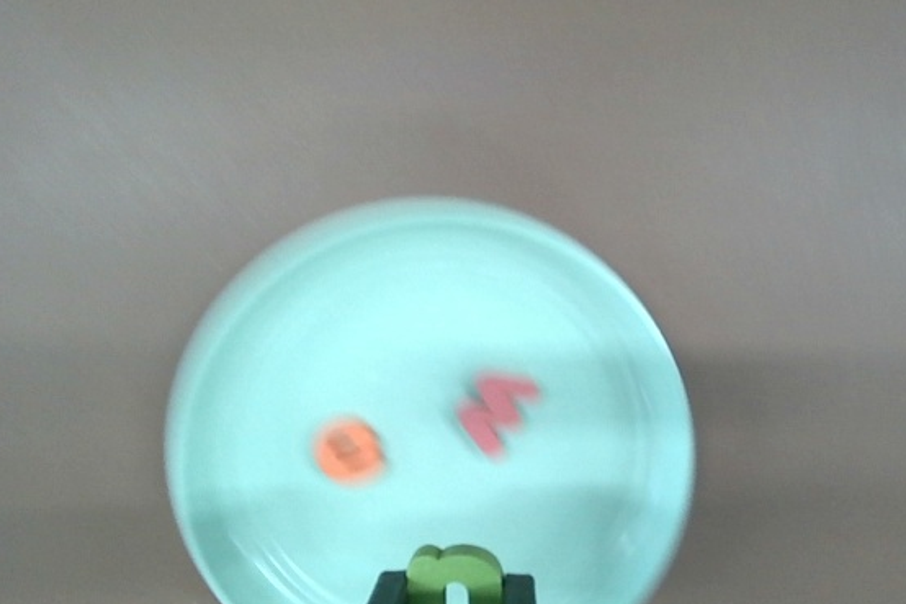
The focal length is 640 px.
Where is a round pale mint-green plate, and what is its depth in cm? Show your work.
Location: (375, 318)
Edge pixels: (166, 435), (689, 416)
Size in the image = √((689 − 166)² + (435 − 416)²) = 523 px
True size ≈ 19.6 cm
Depth = focal length × true size / size in the image = 640 × 19.6 / 523 = 24.0 cm
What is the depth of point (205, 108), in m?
0.235
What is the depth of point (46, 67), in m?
0.228
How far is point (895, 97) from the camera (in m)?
0.258
